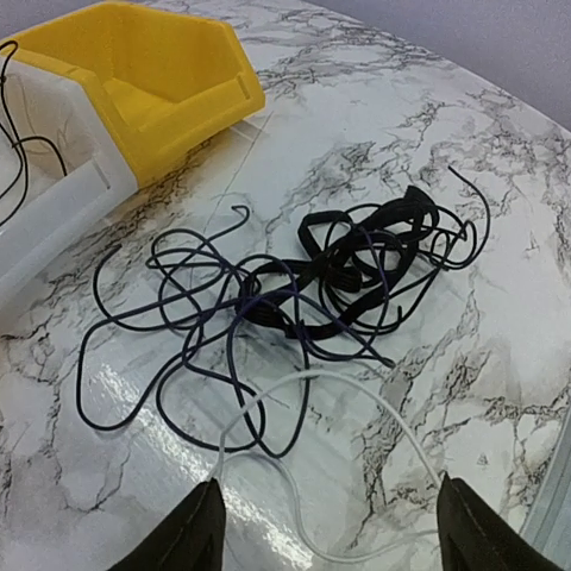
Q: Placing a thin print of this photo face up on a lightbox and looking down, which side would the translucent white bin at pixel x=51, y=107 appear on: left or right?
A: left
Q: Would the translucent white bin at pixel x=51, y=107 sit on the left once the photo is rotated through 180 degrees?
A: no
